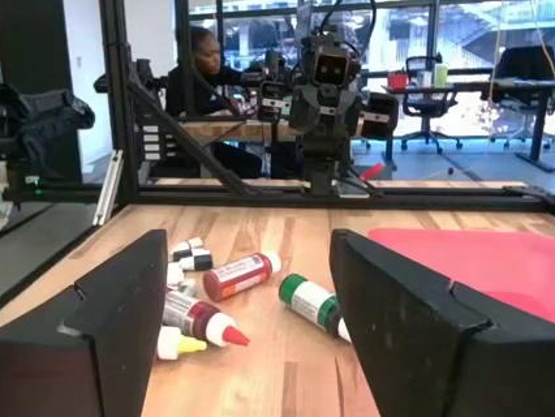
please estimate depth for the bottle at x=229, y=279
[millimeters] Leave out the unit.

467

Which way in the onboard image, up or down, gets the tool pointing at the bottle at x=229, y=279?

down

